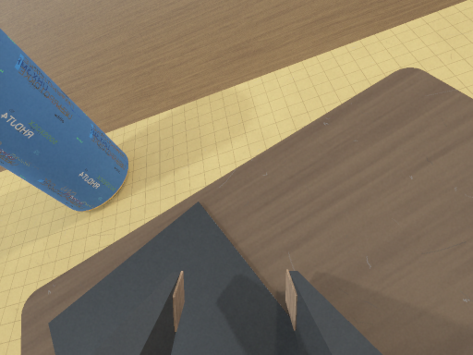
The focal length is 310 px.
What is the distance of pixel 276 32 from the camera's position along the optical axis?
61.74 inches

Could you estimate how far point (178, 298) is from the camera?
4.67 inches

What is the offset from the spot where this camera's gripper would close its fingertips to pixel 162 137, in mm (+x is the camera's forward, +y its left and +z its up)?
(95, 54, 77)

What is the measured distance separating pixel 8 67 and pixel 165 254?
116mm

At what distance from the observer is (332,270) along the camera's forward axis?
14.1cm

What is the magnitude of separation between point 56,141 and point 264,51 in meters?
1.496

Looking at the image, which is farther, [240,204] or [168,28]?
[168,28]

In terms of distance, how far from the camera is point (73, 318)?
166mm

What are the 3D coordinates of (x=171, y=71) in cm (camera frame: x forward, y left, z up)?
(167.1, 35.5, 57.7)

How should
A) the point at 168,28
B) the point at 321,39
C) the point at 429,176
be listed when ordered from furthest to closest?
1. the point at 168,28
2. the point at 321,39
3. the point at 429,176

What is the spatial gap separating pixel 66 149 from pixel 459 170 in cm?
20.3

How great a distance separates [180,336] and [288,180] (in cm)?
9.6

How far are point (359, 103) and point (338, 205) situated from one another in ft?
0.235

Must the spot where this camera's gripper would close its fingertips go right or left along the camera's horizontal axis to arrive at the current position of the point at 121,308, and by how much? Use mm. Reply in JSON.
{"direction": "left", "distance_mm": 59}

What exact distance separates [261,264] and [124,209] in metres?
0.101

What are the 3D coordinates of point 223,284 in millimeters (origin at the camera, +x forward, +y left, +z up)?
(150, 6, -52)

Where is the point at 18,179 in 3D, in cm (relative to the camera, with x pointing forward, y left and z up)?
(25.6, 18.2, -0.2)

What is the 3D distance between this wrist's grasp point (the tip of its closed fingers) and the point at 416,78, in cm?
16.2

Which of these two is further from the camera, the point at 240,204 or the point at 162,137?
the point at 162,137

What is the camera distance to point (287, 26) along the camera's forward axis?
1.567 meters

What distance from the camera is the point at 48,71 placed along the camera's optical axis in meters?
2.153

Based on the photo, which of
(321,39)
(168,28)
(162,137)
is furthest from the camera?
(168,28)

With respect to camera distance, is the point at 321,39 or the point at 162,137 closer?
the point at 162,137

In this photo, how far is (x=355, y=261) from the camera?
14.0cm

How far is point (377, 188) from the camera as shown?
156 mm

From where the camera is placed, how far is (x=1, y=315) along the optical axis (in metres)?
0.186
